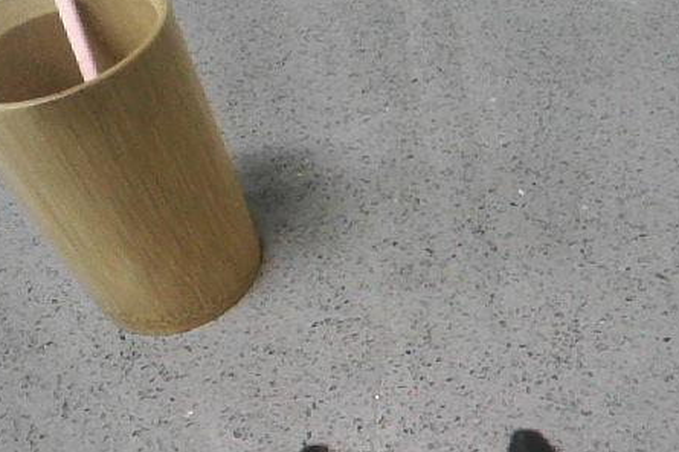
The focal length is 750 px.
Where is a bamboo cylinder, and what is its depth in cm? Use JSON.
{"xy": [116, 162], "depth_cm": 25.8}
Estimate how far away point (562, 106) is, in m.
0.410
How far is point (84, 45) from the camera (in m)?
0.289
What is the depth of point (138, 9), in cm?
28.6
